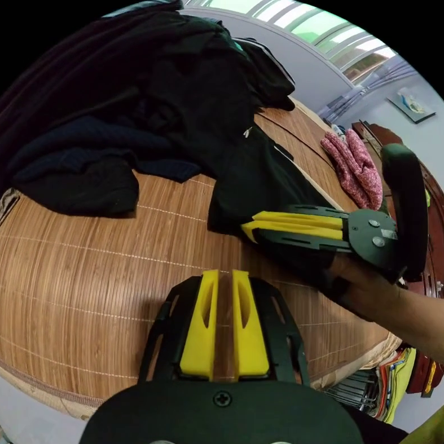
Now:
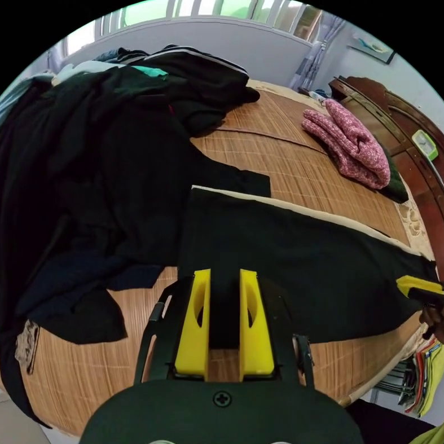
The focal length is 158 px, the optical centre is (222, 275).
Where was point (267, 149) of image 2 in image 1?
[292, 143]
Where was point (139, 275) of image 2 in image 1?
[175, 167]
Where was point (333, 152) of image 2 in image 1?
[340, 169]
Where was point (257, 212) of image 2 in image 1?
[284, 171]
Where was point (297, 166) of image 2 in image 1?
[312, 165]
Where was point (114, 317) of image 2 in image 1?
[134, 187]
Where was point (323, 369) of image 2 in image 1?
[319, 326]
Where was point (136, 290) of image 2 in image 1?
[163, 180]
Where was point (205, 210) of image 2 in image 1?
[246, 151]
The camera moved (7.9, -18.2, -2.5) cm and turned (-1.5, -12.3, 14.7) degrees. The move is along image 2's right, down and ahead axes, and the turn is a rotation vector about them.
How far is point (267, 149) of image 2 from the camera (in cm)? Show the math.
Same point in image 1: (292, 143)
Lens distortion: too large to triangulate
Estimated depth ≈ 42.2 cm
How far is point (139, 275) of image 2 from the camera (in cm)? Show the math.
Same point in image 1: (175, 167)
Lens distortion: too large to triangulate
Estimated depth ≈ 28.2 cm
